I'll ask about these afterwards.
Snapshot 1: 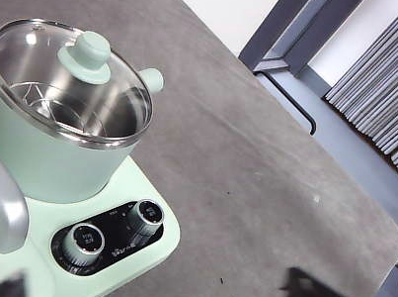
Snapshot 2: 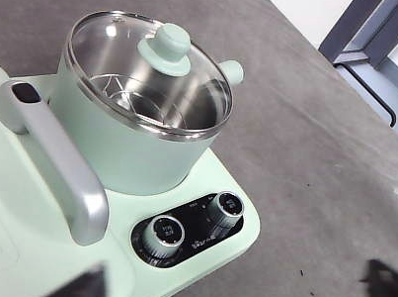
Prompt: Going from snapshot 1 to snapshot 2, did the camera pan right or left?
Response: Left

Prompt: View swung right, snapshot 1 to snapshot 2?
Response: No

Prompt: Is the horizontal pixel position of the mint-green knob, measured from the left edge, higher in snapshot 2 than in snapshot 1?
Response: Yes

